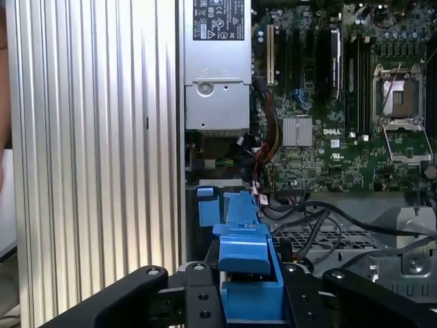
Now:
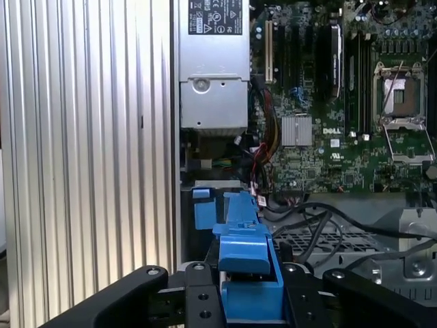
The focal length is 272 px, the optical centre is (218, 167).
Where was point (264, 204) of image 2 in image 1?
[266, 203]
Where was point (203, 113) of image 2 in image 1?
[207, 115]
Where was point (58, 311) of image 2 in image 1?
[66, 307]
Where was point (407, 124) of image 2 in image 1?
[406, 124]
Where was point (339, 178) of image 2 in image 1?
[339, 177]
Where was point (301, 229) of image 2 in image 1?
[302, 227]
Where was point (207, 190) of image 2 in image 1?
[211, 189]
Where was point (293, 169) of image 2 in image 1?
[294, 168]
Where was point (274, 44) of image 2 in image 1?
[276, 47]
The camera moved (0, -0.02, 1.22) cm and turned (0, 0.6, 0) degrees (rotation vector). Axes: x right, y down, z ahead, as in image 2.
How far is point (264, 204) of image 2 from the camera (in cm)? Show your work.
Same point in image 1: (266, 203)
Lens distortion: small
Without the rotation = (266, 203) rotated by (0, -0.6, 0) degrees = (263, 203)
Disparity in x = 263 - 264 = -1 px, too small to triangulate
Estimated depth ≈ 37.3 cm
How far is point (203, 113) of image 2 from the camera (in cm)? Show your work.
Same point in image 1: (207, 115)
Lens distortion: small
Without the rotation = (207, 115) rotated by (0, -0.6, 0) degrees = (204, 115)
Disparity in y = 115 - 113 = 2 px, too small to triangulate
Estimated depth ≈ 25.2 cm
